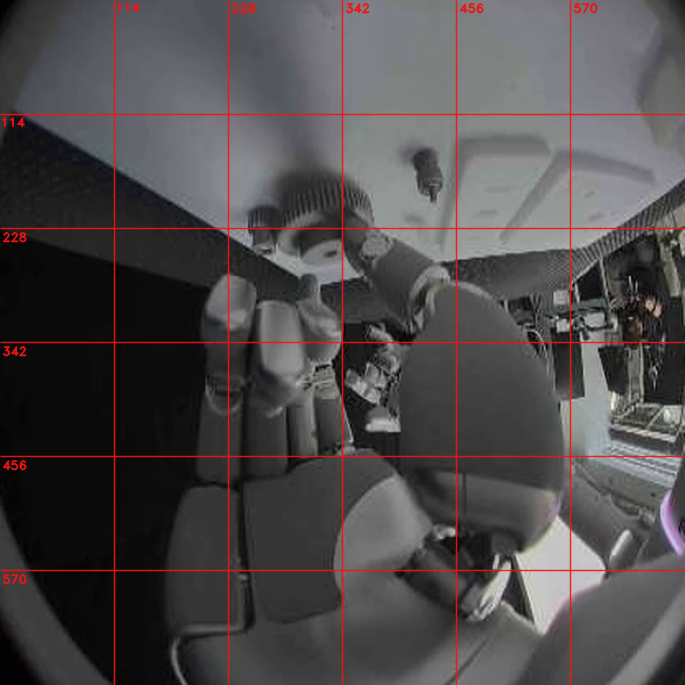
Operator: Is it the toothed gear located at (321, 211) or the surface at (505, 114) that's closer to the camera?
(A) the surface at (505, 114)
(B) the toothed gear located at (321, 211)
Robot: A
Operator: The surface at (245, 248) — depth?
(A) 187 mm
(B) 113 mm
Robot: A
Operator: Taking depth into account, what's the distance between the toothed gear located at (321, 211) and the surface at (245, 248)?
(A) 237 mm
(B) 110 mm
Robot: B
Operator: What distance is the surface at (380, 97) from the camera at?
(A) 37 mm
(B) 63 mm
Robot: B
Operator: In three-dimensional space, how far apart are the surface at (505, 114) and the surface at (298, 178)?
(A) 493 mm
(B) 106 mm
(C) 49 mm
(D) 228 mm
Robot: B
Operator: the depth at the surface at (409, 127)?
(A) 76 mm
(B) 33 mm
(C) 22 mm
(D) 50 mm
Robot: A
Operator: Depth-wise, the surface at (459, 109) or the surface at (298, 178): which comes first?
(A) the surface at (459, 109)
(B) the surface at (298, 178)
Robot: A
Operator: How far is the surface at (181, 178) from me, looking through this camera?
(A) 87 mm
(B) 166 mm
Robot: A
